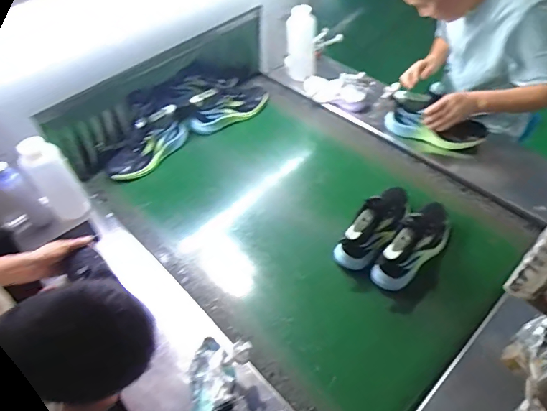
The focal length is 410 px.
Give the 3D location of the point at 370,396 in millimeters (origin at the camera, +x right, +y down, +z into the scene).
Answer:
(202, 395, 853)

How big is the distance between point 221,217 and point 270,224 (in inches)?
15.35

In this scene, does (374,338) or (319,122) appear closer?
(374,338)

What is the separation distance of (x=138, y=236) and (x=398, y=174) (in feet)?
2.61

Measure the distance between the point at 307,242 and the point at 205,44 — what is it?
0.75 m

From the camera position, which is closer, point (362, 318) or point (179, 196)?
point (362, 318)

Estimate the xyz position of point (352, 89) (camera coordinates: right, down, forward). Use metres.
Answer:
(0.274, -0.401, 1.423)

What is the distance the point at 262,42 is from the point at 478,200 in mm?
884

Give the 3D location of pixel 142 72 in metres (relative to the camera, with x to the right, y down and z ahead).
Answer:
(-0.401, -0.408, 1.260)

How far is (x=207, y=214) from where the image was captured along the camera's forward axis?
1.29 metres

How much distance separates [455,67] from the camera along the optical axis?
1331mm

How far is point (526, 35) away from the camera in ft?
3.65

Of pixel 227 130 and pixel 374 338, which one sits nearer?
pixel 374 338

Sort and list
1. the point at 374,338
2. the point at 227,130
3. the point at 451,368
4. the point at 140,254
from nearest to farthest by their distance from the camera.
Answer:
the point at 451,368 < the point at 374,338 < the point at 140,254 < the point at 227,130

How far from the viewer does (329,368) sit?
2.961ft

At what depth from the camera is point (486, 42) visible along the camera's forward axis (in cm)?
120.2

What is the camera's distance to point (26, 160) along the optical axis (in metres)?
1.03

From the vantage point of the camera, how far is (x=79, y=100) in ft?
3.75

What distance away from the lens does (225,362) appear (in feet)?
2.73

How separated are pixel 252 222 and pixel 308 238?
0.544 ft

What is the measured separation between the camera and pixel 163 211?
1.25m

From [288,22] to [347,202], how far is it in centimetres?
67.6

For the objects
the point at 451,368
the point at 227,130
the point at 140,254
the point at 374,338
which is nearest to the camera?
the point at 451,368
